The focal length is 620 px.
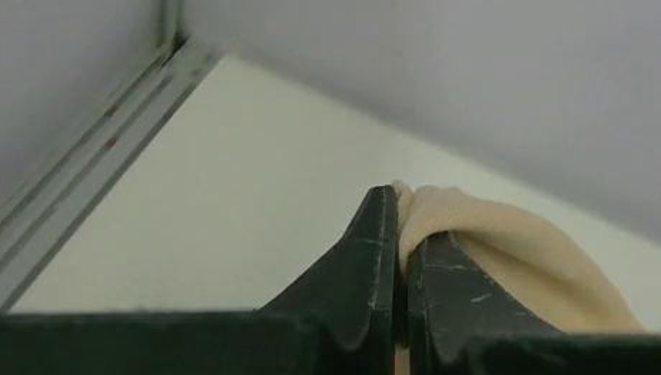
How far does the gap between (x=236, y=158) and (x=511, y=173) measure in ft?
1.10

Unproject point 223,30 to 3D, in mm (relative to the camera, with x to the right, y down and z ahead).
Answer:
(-133, -198, 783)

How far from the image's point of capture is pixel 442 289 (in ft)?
0.29

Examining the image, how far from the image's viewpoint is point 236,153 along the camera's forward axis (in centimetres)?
69.8

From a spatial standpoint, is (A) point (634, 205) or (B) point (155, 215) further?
(A) point (634, 205)

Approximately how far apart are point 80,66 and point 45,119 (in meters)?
0.07

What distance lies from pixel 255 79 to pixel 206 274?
26.8 centimetres

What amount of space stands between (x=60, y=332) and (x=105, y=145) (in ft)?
2.27

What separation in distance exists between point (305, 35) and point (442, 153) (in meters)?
0.22

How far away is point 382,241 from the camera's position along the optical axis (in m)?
0.11

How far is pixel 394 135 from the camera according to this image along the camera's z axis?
757 millimetres

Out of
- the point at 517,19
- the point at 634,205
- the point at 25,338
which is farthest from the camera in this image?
the point at 634,205

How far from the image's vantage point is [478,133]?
749 mm

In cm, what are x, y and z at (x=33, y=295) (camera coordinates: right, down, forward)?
(-25.1, 9.0, 56.9)

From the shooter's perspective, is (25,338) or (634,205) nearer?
(25,338)

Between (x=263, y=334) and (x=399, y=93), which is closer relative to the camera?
(x=263, y=334)

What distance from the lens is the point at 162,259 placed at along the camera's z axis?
608 mm

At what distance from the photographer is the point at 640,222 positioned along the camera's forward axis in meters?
0.75

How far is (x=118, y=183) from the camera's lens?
0.65 metres

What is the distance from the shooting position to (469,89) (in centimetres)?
70.6

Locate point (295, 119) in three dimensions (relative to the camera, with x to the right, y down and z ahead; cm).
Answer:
(-4.0, -8.2, 74.2)

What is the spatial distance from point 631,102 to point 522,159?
155 millimetres

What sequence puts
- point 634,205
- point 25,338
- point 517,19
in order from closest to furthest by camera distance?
1. point 25,338
2. point 517,19
3. point 634,205
